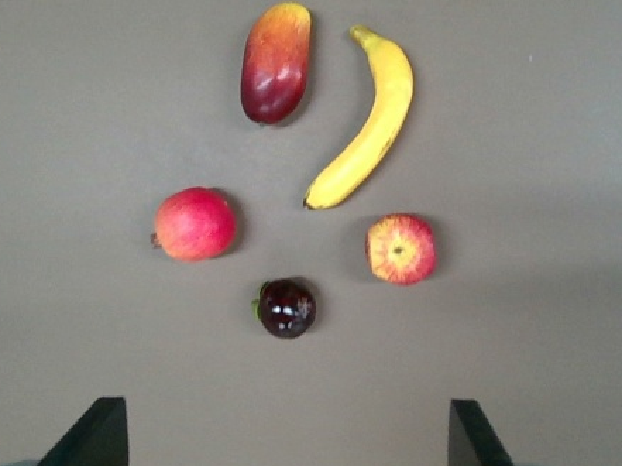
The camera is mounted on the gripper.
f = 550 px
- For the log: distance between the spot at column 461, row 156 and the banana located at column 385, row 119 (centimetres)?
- Looks like 9.2 cm.
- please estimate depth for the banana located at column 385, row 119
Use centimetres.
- That's 52.7 cm.
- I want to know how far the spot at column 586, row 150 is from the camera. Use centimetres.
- Depth: 53.8 cm.
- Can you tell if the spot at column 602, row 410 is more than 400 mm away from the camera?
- Yes
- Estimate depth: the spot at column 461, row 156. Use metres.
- It's 0.556 m away.
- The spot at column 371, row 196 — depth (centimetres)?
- About 57.2 cm.
